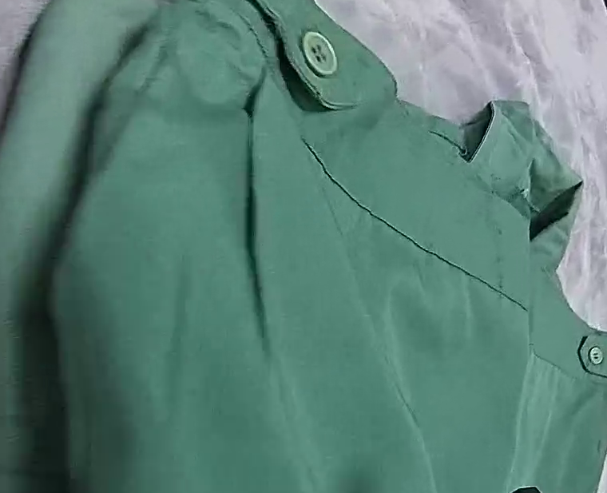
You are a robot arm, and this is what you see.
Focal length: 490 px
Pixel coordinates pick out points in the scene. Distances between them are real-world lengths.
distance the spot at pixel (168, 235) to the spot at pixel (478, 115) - 24.9 cm
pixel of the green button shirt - (256, 359)
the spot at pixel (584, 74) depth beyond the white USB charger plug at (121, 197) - white USB charger plug not found
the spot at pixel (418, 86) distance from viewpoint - 25.3 cm
